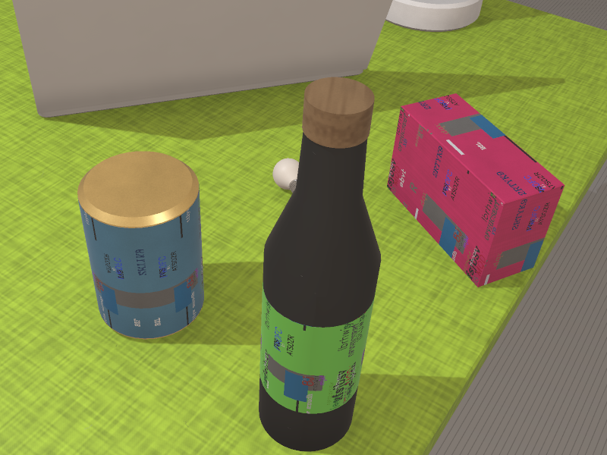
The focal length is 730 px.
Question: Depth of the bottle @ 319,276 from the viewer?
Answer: 13.6 inches.

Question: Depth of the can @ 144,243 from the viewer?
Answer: 17.1 inches.

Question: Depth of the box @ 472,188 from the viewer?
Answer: 20.7 inches.

